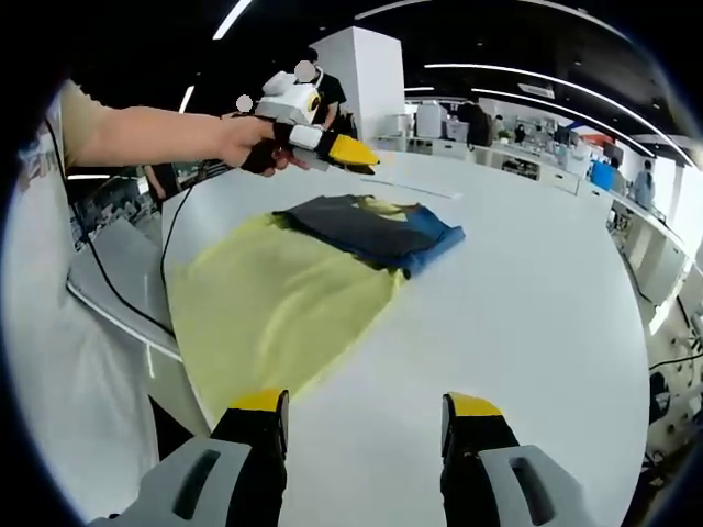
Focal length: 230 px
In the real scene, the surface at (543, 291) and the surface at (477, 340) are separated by thirteen centimetres, point to point.
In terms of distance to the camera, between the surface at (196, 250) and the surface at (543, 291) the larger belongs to the surface at (196, 250).
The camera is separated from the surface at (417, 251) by twenty-eight centimetres.
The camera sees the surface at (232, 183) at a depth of ninety-two centimetres.
